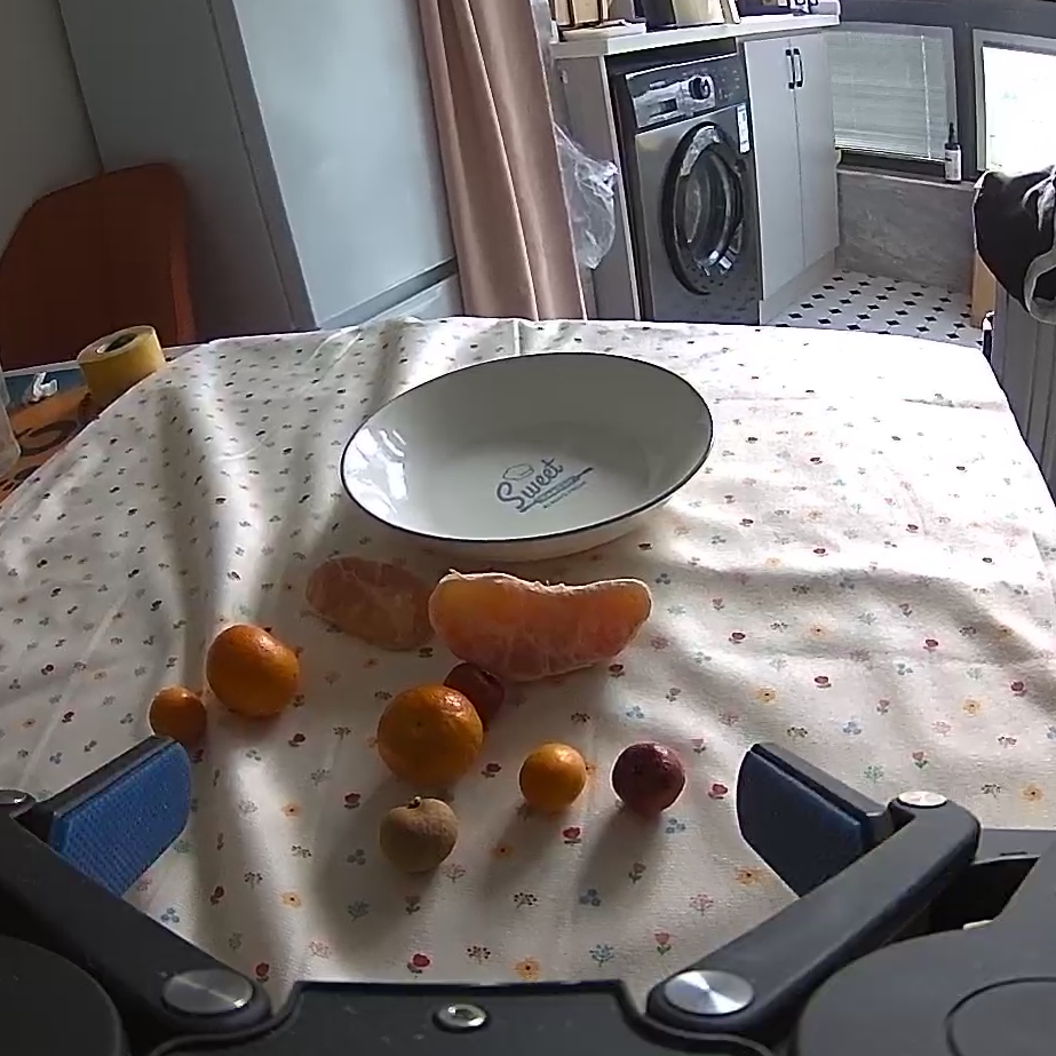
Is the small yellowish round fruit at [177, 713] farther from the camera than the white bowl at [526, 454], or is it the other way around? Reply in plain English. Of the small yellowish round fruit at [177, 713] and the white bowl at [526, 454], the one sitting further away is the white bowl.
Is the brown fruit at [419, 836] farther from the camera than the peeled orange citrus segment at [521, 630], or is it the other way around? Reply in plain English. Of the brown fruit at [419, 836] and the peeled orange citrus segment at [521, 630], the one sitting further away is the peeled orange citrus segment.
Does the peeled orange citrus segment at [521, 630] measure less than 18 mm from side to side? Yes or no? No
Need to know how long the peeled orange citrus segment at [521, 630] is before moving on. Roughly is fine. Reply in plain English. At its longest, the peeled orange citrus segment at [521, 630] measures roughly 86 mm.
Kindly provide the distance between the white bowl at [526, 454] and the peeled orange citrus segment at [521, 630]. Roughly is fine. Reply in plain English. The segment joining the white bowl at [526, 454] and the peeled orange citrus segment at [521, 630] has a length of 184 mm.
